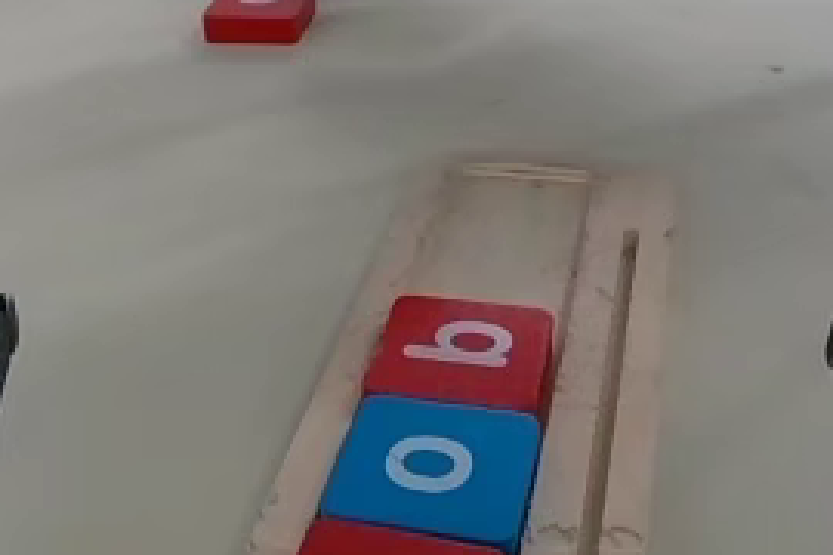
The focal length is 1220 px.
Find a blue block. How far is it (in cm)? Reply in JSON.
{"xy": [424, 464], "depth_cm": 19.0}
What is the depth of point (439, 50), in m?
0.349
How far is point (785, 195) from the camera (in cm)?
28.0
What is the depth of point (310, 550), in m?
0.176
